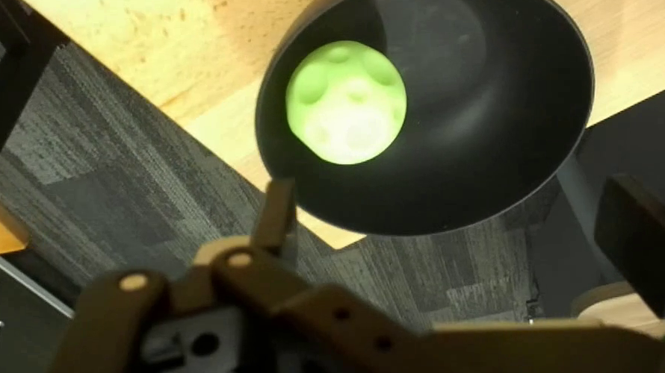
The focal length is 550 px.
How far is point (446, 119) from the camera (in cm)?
35.0
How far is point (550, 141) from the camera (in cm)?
30.8
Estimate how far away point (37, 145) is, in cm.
142.6
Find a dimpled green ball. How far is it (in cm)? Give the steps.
Location: (347, 103)
Edges: (303, 61), (391, 144)
Apparent size = √((391 − 303)² + (144 − 61)²) = 121 px
Physical size ≈ 6.1 cm
Depth = focal length × physical size ÷ apparent size = 550 × 6.1 ÷ 121 = 27.7 cm
